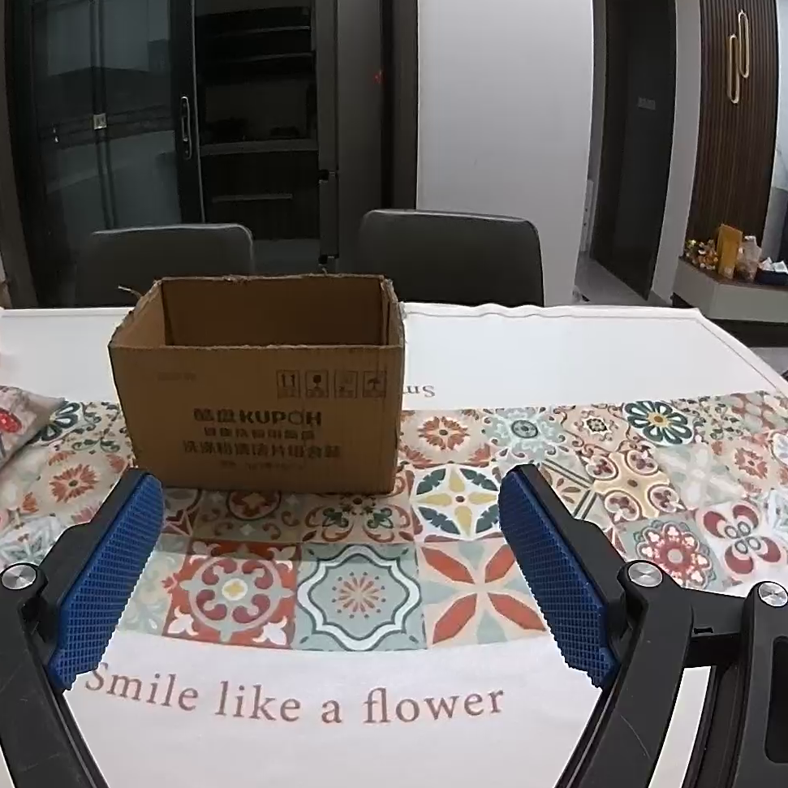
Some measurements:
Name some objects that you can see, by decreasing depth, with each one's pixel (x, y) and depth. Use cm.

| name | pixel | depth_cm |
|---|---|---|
| black chair | [462, 259] | 94.2 |
| black chair | [115, 267] | 88.1 |
| brown cardboard box | [294, 383] | 37.1 |

